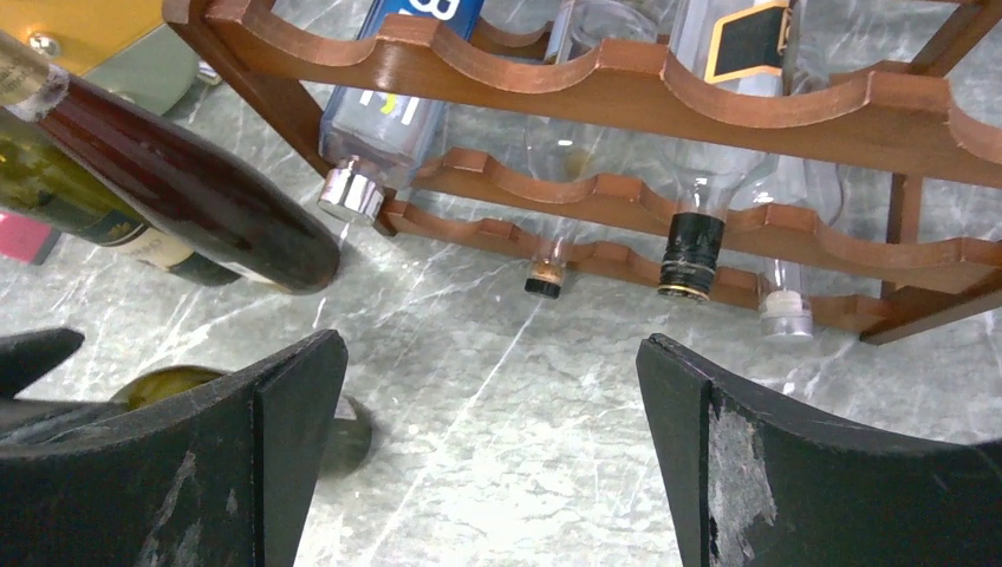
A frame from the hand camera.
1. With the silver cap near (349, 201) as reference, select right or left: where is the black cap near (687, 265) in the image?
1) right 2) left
1
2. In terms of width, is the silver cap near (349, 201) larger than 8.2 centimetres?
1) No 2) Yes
1
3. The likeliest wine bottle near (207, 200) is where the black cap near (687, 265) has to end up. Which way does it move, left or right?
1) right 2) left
2
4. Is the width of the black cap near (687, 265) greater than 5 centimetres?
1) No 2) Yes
1
